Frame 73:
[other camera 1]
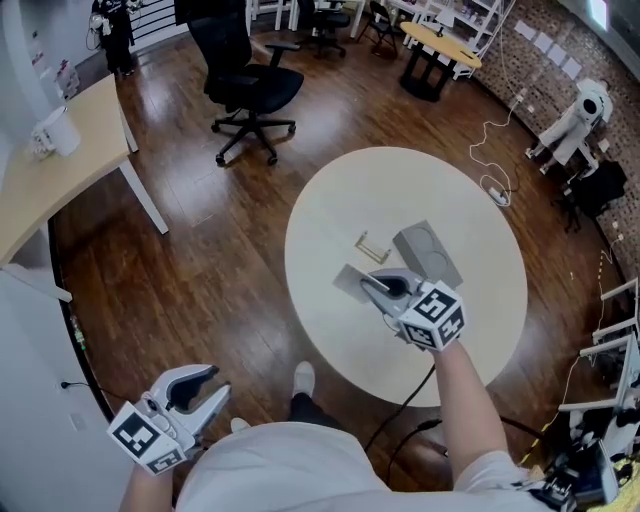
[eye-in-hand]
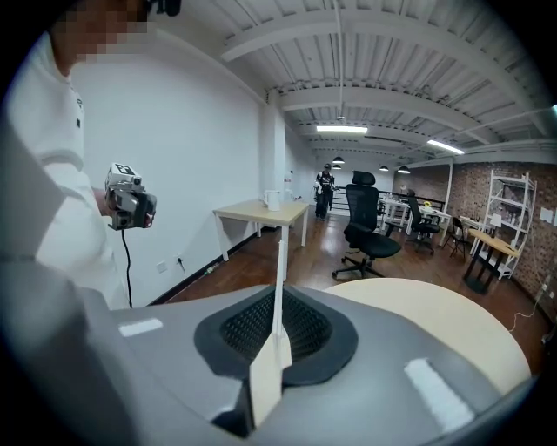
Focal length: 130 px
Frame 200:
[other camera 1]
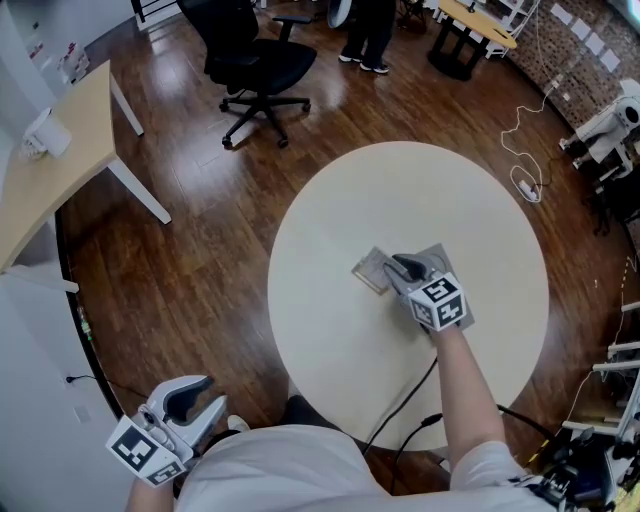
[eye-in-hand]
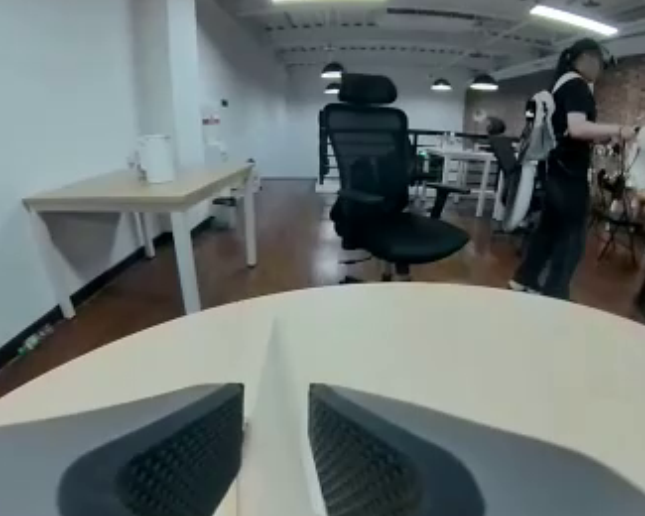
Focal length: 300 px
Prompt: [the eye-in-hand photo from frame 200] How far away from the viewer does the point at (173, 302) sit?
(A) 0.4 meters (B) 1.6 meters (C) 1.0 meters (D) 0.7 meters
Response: (B)

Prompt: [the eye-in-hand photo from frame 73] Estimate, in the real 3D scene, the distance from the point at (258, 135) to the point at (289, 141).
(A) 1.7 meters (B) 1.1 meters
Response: (A)

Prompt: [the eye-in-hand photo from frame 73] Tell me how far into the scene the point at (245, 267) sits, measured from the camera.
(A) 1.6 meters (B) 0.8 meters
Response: (A)

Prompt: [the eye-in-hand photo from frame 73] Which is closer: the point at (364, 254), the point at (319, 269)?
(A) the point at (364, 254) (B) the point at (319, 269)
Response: (B)

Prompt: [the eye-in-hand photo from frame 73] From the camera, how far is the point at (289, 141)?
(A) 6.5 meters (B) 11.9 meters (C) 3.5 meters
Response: (C)

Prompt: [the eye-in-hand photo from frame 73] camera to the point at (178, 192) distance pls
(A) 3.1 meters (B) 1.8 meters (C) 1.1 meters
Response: (C)

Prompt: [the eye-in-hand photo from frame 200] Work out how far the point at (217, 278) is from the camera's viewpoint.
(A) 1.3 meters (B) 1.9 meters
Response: (B)

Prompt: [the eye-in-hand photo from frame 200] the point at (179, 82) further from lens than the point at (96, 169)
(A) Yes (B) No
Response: (A)

